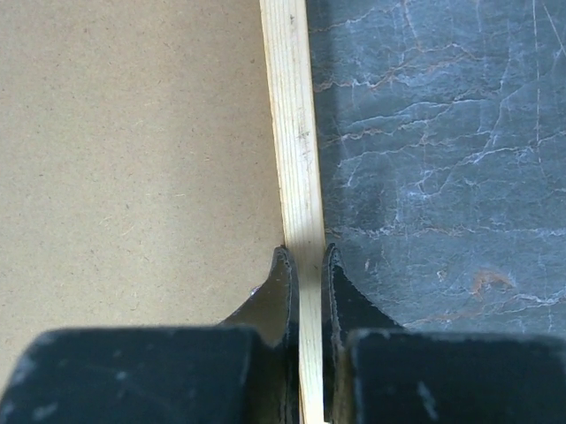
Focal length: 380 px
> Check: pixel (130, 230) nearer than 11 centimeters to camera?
nope
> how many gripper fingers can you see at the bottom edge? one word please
two
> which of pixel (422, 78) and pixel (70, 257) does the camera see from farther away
Pixel (70, 257), it's more distant.
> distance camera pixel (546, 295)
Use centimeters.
Pixel (546, 295) sits about 15.9 centimeters away.
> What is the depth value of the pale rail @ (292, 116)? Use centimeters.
It's roughly 13.5 centimeters from the lens.
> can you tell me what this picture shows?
a dark gripper is around a long pale wooden strip, with a plain brown surface on the left and a scuffed blue-grey surface on the right.
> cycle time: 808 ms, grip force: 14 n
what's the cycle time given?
808 ms
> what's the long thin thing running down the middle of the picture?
a pale wooden strip
